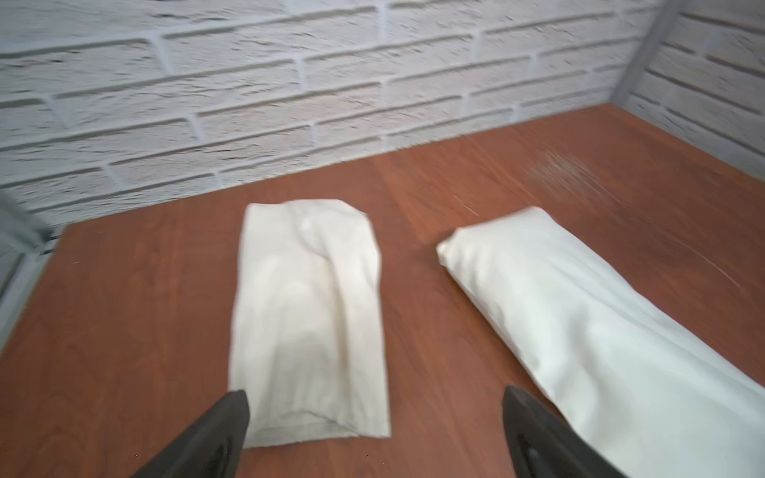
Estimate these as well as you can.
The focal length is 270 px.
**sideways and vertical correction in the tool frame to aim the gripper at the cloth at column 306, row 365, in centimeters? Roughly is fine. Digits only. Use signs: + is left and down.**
6, 11

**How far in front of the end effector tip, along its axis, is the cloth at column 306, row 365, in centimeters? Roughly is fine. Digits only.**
10

